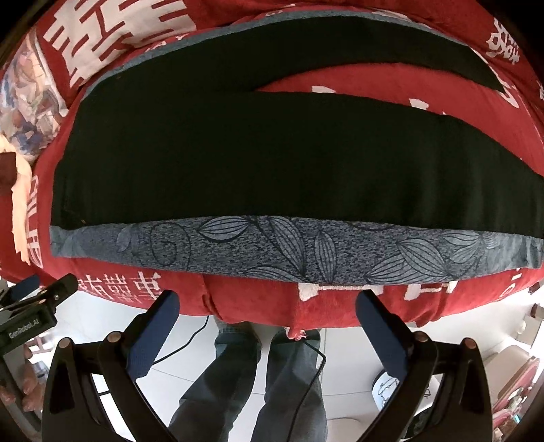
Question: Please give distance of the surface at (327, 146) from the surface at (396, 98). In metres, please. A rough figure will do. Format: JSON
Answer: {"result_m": 0.11}

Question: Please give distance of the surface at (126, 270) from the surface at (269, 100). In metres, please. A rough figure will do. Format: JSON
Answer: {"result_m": 0.26}

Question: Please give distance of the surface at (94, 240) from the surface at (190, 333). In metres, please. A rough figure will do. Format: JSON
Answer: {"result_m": 0.65}

